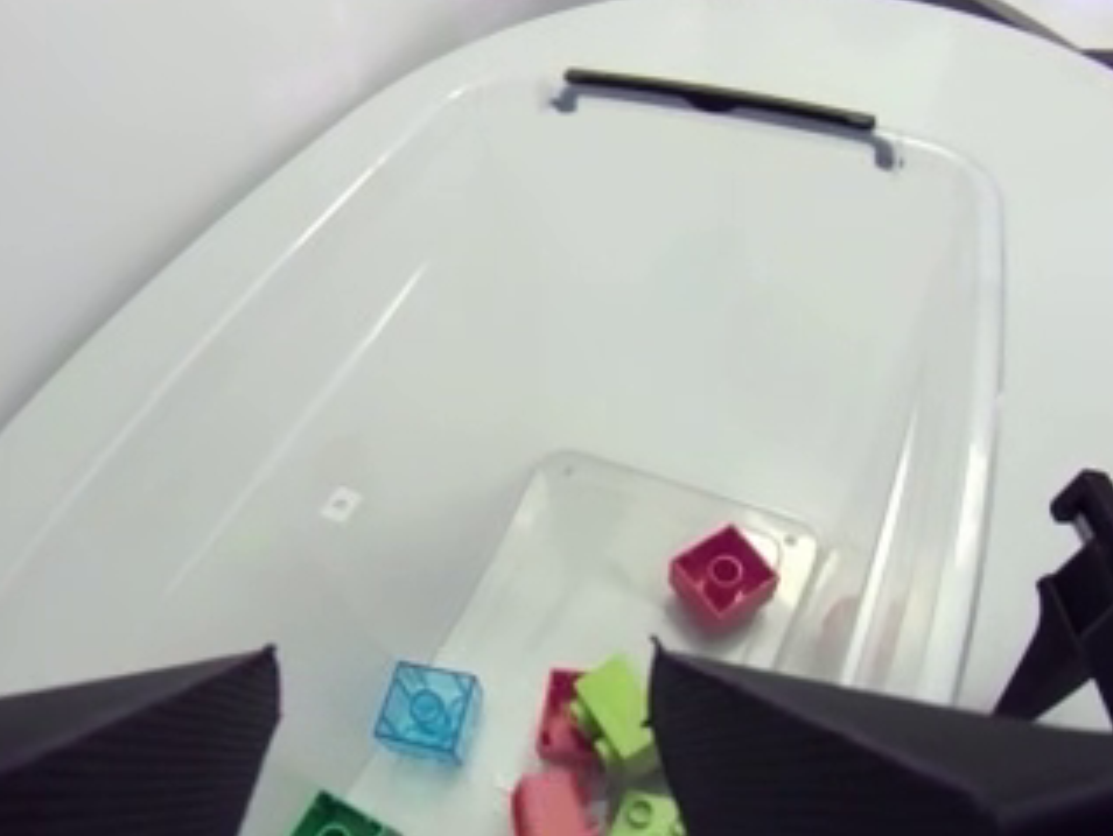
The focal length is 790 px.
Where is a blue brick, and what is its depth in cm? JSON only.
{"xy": [428, 715], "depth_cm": 28.8}
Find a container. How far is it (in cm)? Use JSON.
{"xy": [614, 341], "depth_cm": 31.7}
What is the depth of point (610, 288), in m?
0.299
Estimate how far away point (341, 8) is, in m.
0.615
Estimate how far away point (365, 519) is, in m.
0.262
